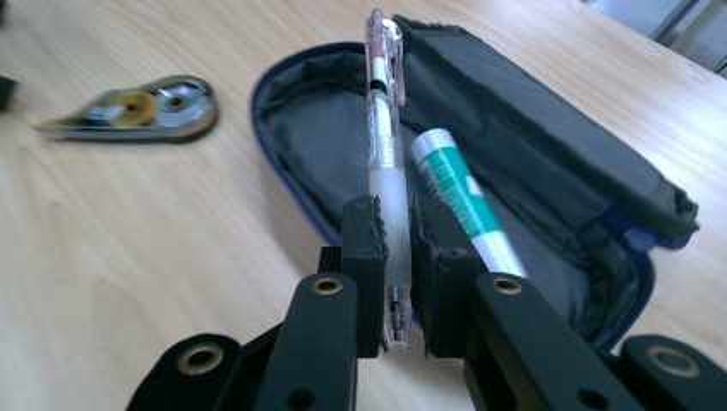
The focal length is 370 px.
Question: Estimate the distance that separates the open pencil case @ (549, 163) and the surface at (31, 336). Tell me briefly.
Answer: About 26.7 centimeters, straight-line.

Question: Camera-to-surface at (638, 228) range? Tell me briefly.
Answer: 18.1 centimeters or so.

Question: Looking at this photo, would you say the open pencil case @ (549, 163) is nearer to the camera than the surface at (275, 28)?
Answer: yes

Question: I want to know how far the surface at (287, 199) is from the camera. Tell me briefly.
Answer: 22.0 centimeters.

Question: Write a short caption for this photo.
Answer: Robot gripper holding a pen over a pencil case

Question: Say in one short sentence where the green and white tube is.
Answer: The green and white tube is in the open pencil case, to the right of the pen.

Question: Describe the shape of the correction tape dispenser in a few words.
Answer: Teardrop, tapering to a point

